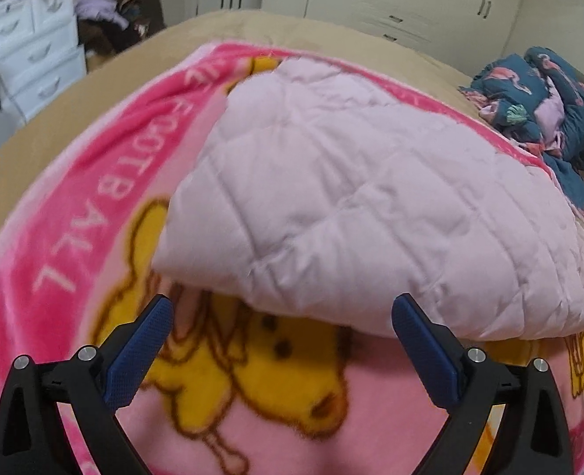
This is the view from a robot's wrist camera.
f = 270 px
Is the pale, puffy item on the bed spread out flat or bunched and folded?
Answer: It is bunched and folded over itself.
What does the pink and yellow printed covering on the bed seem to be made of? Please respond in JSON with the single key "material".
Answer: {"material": "fabric"}
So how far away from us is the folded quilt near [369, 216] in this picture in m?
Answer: 0.149 metres
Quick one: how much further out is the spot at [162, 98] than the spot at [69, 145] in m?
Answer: 0.076 metres
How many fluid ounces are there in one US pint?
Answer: 16 US fluid ounces
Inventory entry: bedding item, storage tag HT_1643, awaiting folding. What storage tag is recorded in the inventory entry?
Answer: The recorded storage tag is HT_1643.
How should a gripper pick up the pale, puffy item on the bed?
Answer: Pinch a fold gently and lift slowly.
